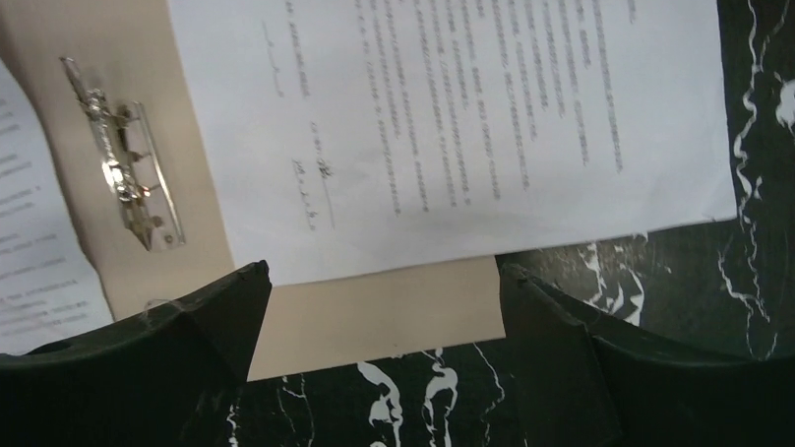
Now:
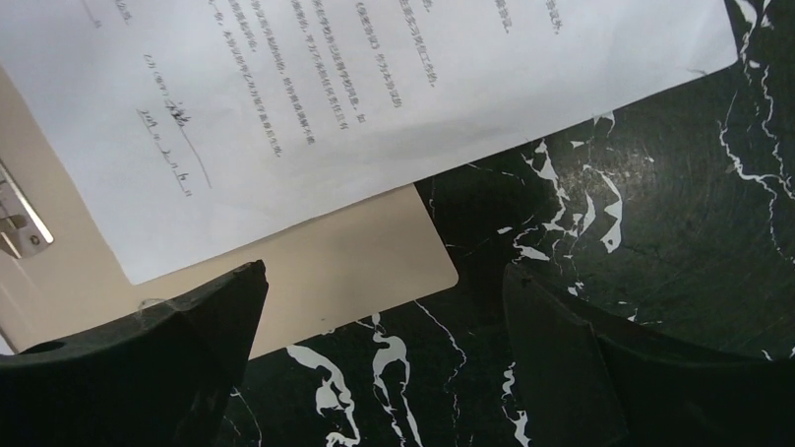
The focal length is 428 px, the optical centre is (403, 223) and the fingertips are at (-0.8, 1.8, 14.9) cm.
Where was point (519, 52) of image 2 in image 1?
[590, 180]
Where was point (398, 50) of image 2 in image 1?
[506, 161]
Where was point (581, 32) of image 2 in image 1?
[635, 175]
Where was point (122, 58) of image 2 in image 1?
[291, 121]
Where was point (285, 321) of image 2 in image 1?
[363, 342]
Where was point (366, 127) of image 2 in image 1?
[470, 208]
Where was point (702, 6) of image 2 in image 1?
[717, 176]
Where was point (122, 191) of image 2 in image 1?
[258, 215]
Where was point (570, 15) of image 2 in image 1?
[629, 162]
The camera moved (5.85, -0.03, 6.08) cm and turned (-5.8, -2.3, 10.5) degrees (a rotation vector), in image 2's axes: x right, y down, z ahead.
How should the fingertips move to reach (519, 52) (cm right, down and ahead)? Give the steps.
Same point in image 1: (590, 180)
Lens distortion: small
Without the rotation = (590, 180) rotated by (5.8, 2.3, -10.5) degrees = (599, 98)
Shift in x = 599 - 519 = 80 px
Pixels from centre = 599 - 403 = 196 px
Depth = (focal length * move right - pixels from centre * move ahead) / shift = (428 * 5.85 - 196 * 6.08) / 80 = (2503.8 - 1191.68) / 80 = 1312.12 / 80 = 16.4 cm
Right of the camera = (x - centre x) * depth / focal length = (519 - 403) * 16.4 / 428 = 4.4 cm
Down from the camera = (y - centre y) * depth / focal length = (52 - 223) * 16.4 / 428 = -6.6 cm
Offset = (right, down, depth) - fingertips = (4.4, -6.6, 16.4) - (-0.8, 1.8, 14.9) = (5.2, -8.4, 1.5) cm
Would closing now pinch that exact spot? no
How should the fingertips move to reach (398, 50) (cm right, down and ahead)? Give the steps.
Same point in image 1: (506, 161)
Lens distortion: small
Without the rotation = (506, 161) rotated by (5.8, 2.3, -10.5) degrees = (509, 95)
Shift in x = 509 - 398 = 111 px
Pixels from centre = 509 - 403 = 106 px
Depth = (focal length * move right - pixels from centre * move ahead) / shift = (428 * 5.85 - 106 * 6.08) / 111 = (2503.8 - 644.48) / 111 = 1859.32 / 111 = 16.8 cm
Right of the camera = (x - centre x) * depth / focal length = (398 - 403) * 16.8 / 428 = -0.2 cm
Down from the camera = (y - centre y) * depth / focal length = (50 - 223) * 16.8 / 428 = -6.8 cm
Offset = (right, down, depth) - fingertips = (-0.2, -6.8, 16.8) - (-0.8, 1.8, 14.9) = (0.6, -8.6, 1.9) cm
Would closing now pinch that exact spot? no
